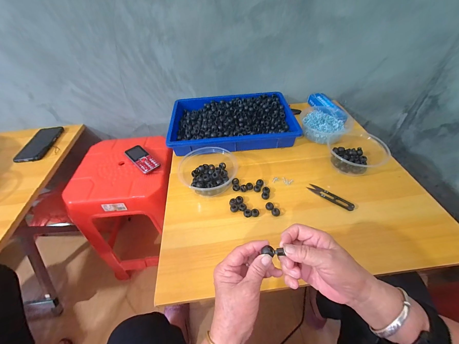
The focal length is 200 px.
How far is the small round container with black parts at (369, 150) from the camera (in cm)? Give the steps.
Opposite edges: (332, 164), (382, 140)
Real size parallel to the image plane: about 14.2 cm
Size in pixels = sqrt((382 - 332)^2 + (164 - 140)^2) = 55 px
Depth = focal length * real size / size in pixels = 200 * 14.2 / 55 = 51.6 cm
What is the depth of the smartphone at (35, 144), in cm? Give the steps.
Opposite edges: (13, 161), (63, 127)
Real size parallel to the image plane: about 19.1 cm
Size in pixels = sqrt((63 - 13)^2 + (161 - 127)^2) = 60 px
Depth = focal length * real size / size in pixels = 200 * 19.1 / 60 = 63.7 cm
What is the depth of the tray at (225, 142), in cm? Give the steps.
Opposite edges: (165, 140), (302, 129)
Real size parallel to the image plane: about 42.9 cm
Size in pixels = sqrt((302 - 165)^2 + (140 - 129)^2) = 137 px
Depth = focal length * real size / size in pixels = 200 * 42.9 / 137 = 62.6 cm
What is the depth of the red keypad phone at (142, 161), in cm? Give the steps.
Opposite edges: (130, 147), (153, 170)
Real size parallel to the image plane: about 9.6 cm
Size in pixels = sqrt((153 - 130)^2 + (170 - 147)^2) = 33 px
Depth = focal length * real size / size in pixels = 200 * 9.6 / 33 = 58.2 cm
